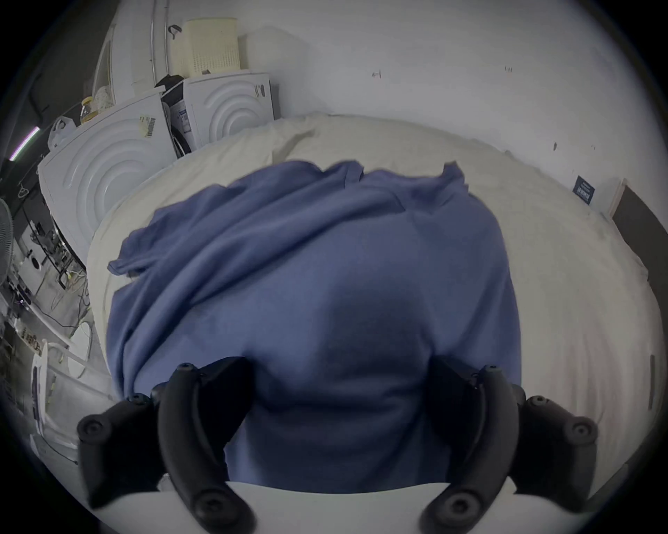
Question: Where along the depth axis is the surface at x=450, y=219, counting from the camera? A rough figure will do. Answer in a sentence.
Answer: The z-distance from the camera to the surface at x=450, y=219 is 14 cm.

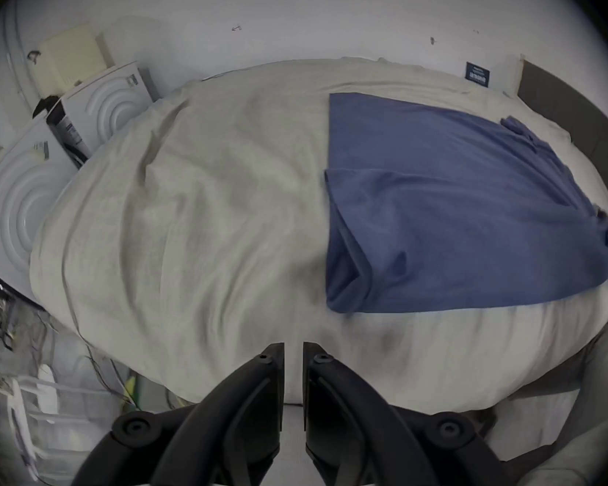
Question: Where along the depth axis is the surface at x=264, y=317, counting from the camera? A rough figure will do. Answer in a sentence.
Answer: The z-distance from the camera to the surface at x=264, y=317 is 13 cm.

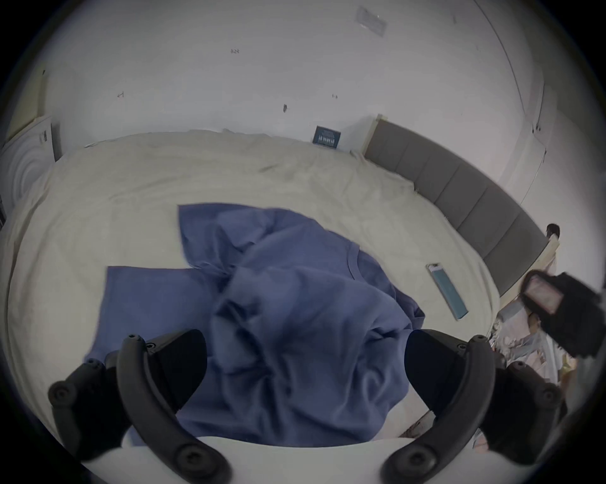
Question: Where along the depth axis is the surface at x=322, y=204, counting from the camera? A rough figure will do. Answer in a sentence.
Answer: The z-distance from the camera to the surface at x=322, y=204 is 42 cm.

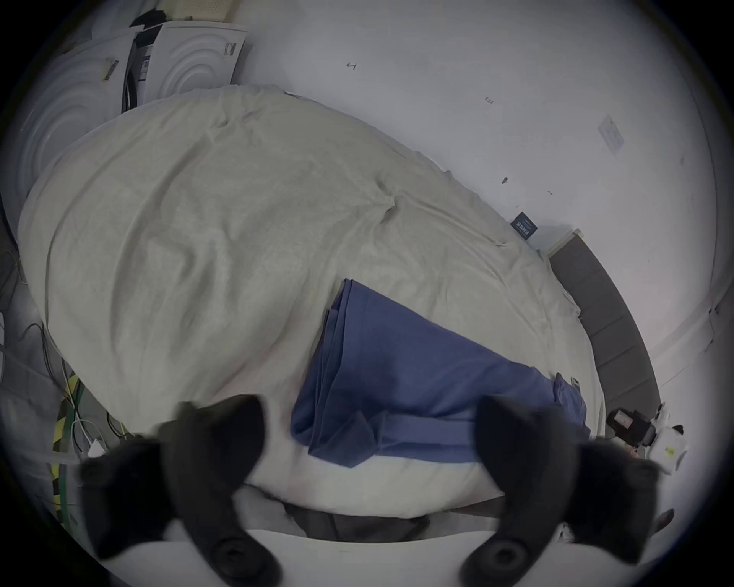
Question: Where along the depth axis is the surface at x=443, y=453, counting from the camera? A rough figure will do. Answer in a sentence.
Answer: The z-distance from the camera to the surface at x=443, y=453 is 17 cm.

